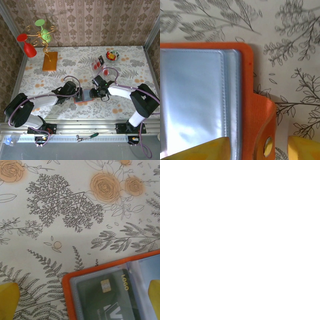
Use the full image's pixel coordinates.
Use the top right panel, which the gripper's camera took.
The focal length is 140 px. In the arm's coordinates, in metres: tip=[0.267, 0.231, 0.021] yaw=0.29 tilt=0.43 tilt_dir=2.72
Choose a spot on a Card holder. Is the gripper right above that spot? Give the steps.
Card holder: pixel (193, 88)
Going straight down, the gripper lands at: (258, 143)
Offset right in the image ≈ -0.054 m
Offset up in the image ≈ 0.034 m
Image right, in the arm's axes = (cos(yaw), sin(yaw)) = (cos(0.29), sin(0.29)) = (0.958, 0.286)
Image up, in the arm's axes = (-sin(yaw), cos(yaw)) = (-0.286, 0.958)
Move = offset right × image right + offset up × image up = -0.054 × (0.958, 0.286) + 0.034 × (-0.286, 0.958) = (-0.061, 0.017) m
Goal = tip + move = (0.267, 0.231) + (-0.061, 0.017) = (0.206, 0.248) m
Distance to move = √((-0.061)² + 0.017²) = 0.063 m
Lined up (within 0.02 m)? 0.063 ≥ 0.02, so no
